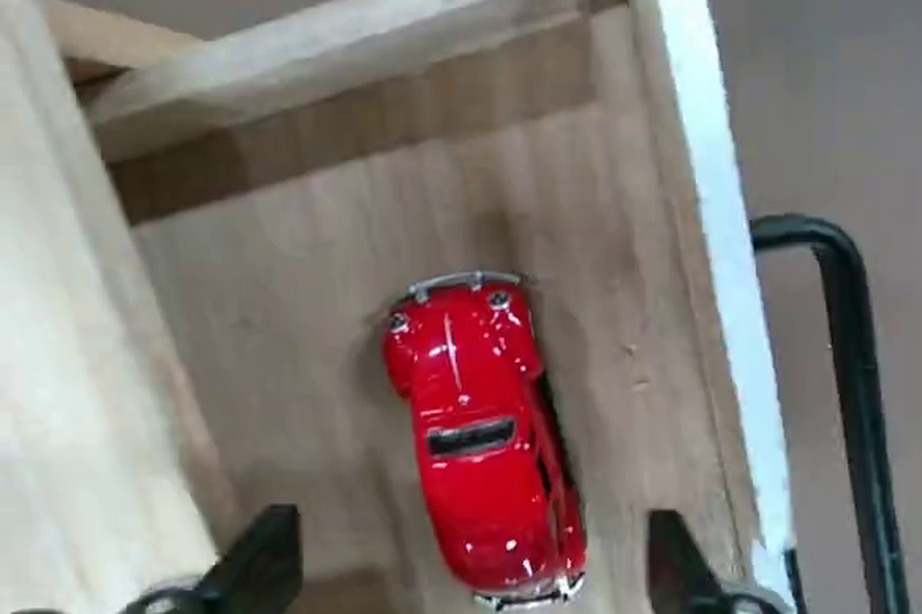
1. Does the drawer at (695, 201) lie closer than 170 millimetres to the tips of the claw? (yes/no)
Yes
